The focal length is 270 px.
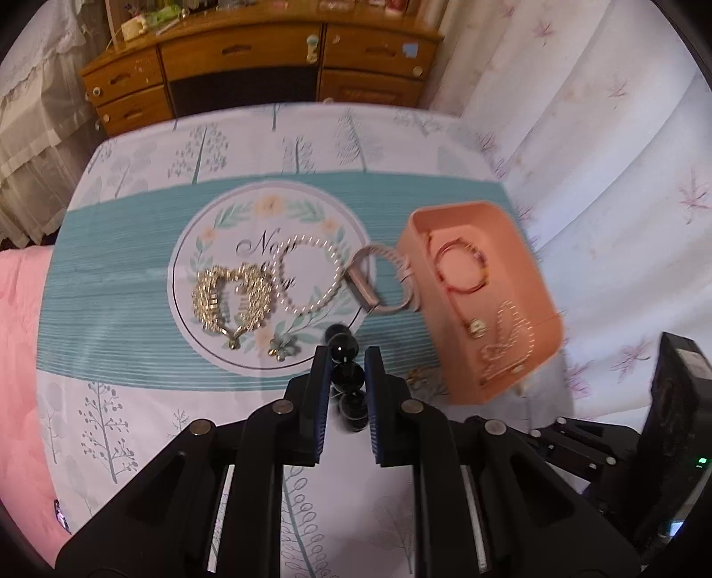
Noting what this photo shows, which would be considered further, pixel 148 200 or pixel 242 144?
pixel 242 144

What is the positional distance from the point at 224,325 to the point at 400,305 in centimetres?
15.4

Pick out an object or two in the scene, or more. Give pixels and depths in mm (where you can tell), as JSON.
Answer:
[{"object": "grey band", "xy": [383, 280]}, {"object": "wooden dresser", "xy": [249, 58], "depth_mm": 559}, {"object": "black bead bracelet", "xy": [344, 346]}, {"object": "gold necklace", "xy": [232, 294]}, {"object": "pink box", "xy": [509, 273], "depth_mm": 276}, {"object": "pearl bracelet", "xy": [307, 276]}]

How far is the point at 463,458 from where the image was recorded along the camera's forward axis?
2.52 inches

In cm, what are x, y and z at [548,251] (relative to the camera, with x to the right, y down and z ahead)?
(34.5, -5.0, 38.2)

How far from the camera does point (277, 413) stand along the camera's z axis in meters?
0.075

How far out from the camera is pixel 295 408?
7.8 cm

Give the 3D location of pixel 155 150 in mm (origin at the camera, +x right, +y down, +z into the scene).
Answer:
(-281, -187, 289)

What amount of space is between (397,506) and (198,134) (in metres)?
0.499

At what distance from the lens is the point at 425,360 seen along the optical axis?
0.232 metres

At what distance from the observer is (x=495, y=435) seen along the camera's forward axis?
0.063 metres

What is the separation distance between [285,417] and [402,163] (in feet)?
1.087

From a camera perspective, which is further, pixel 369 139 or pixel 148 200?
pixel 369 139

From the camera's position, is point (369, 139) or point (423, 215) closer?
point (423, 215)

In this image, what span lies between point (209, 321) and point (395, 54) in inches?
33.29

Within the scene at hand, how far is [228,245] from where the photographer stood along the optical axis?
9.82 inches

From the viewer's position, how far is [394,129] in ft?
1.178

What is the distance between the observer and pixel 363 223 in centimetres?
28.0
